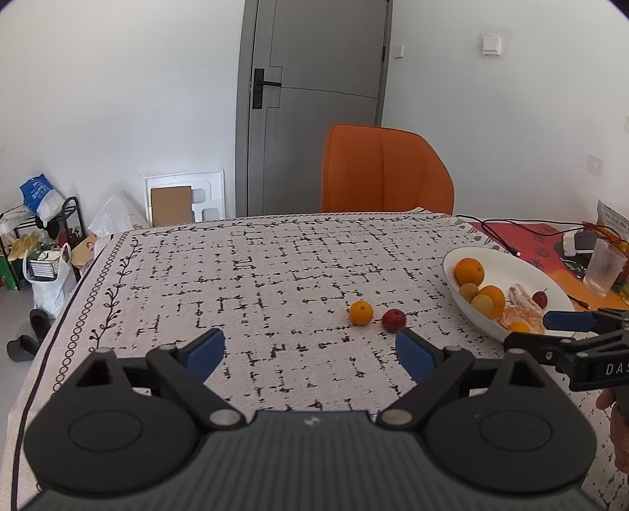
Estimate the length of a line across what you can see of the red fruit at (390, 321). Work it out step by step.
Physical span: about 2.5 cm
Edges: (383, 327), (404, 313)
Span in the image = sqrt((404 - 383)^2 + (327 - 313)^2) = 25 px
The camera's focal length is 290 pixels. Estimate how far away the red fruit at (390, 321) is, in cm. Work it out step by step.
Distance from the camera = focal length * physical span / span in the image = 290 * 2.5 / 25 = 29.0 cm
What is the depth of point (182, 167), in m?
1.474
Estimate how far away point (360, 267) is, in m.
0.381
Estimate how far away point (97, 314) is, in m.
0.255
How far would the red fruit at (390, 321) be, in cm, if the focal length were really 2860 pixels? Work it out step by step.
Distance from the camera = focal length * physical span / span in the image = 2860 * 2.5 / 25 = 286.0 cm
